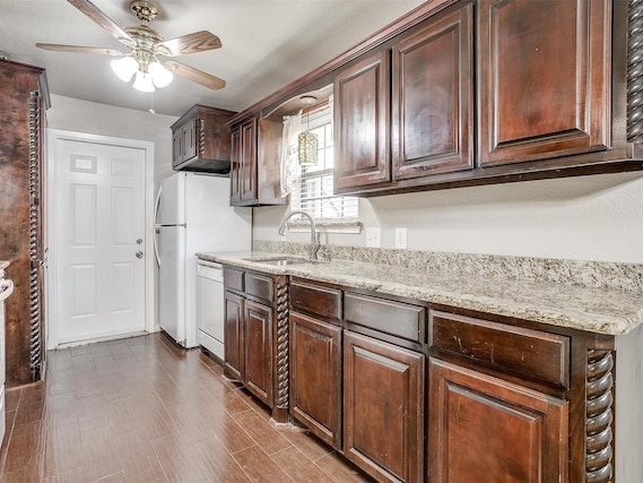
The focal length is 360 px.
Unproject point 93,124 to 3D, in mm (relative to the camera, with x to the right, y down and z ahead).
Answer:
(-2332, -1193, 3797)

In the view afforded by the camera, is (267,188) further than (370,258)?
Yes

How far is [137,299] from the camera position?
4.08 m

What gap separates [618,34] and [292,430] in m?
2.26

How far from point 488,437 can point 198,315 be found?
286 cm

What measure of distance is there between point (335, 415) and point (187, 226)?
242 cm

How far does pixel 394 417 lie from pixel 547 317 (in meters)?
0.77

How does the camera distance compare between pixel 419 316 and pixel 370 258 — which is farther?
pixel 370 258

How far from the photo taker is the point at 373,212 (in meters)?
2.42

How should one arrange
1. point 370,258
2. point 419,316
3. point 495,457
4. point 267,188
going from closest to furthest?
point 495,457, point 419,316, point 370,258, point 267,188

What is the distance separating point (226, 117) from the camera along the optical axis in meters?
3.67

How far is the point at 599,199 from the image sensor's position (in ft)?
4.60

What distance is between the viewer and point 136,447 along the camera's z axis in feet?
6.41

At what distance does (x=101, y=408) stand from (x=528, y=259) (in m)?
2.66

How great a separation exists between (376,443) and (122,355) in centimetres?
276

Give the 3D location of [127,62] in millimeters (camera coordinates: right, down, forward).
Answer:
(-1121, -1034, 2138)

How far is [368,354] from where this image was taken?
5.17 feet

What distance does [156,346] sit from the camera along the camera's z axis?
3621 millimetres

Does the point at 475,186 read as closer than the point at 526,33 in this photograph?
No

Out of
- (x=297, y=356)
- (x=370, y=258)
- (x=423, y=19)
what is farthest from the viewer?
(x=370, y=258)

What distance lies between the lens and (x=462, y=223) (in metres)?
1.89

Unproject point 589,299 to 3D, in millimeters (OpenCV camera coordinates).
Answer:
(886, 190, 1165)

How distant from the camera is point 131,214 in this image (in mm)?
4010
